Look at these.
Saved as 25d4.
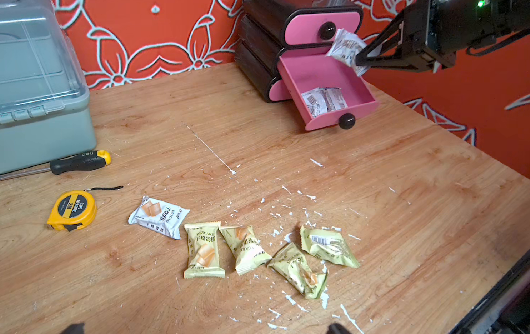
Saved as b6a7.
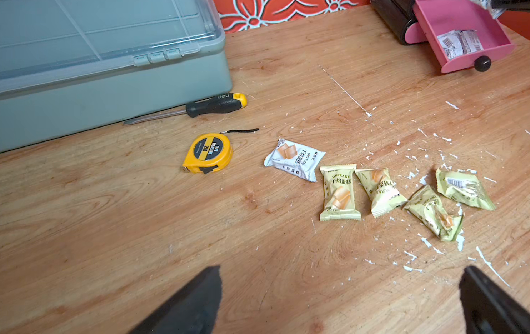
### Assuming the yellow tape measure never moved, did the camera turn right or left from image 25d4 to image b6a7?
Left

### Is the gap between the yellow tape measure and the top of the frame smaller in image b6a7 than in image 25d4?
Yes

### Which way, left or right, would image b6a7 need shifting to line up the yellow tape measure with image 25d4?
Left

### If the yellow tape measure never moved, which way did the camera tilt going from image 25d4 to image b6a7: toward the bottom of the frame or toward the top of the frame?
Toward the bottom of the frame

